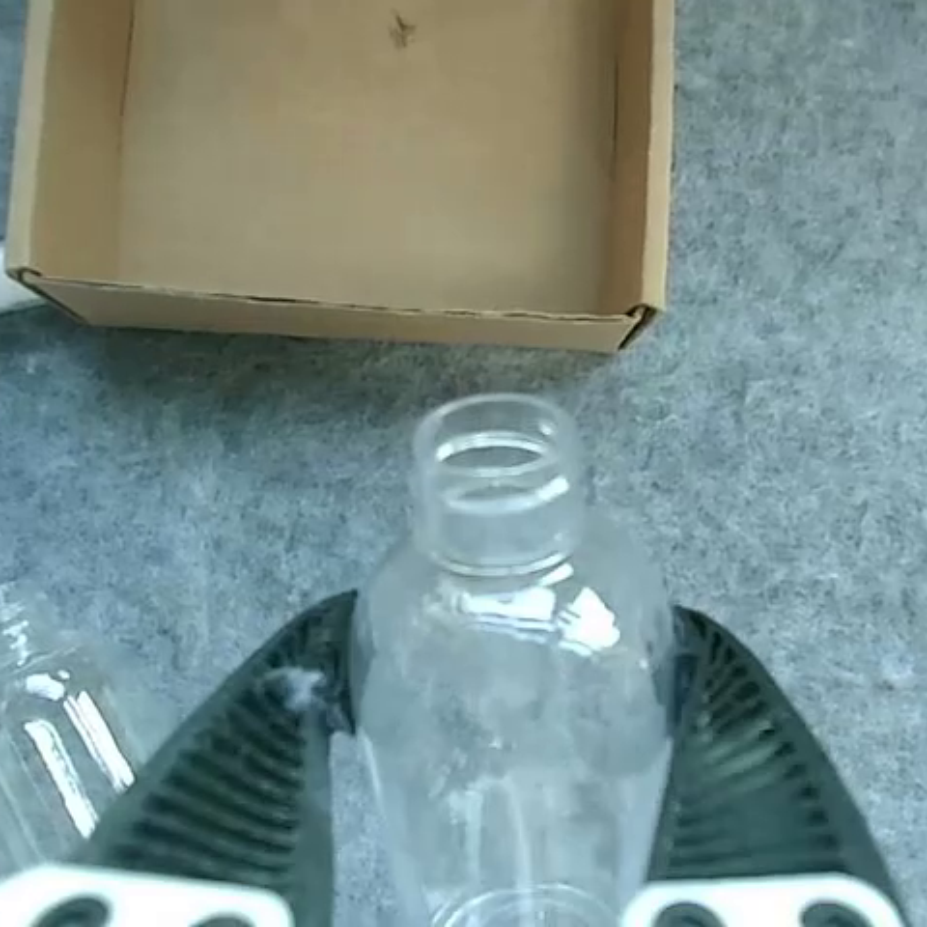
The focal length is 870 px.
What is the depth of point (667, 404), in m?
0.245
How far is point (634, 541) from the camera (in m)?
0.240
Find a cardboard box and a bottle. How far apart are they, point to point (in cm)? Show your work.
Cardboard box: at (323, 168), depth ≈ 24.7 cm
Bottle: at (53, 748), depth ≈ 22.6 cm
Gap in the image plane ≈ 17.0 cm
Depth gap = 24.7 − 22.6 = 2.1 cm
Distance = √(gap in the image plane² + depth gap²) = √(17.0² + 2.1²) = 17.1 cm
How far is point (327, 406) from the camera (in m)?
0.240
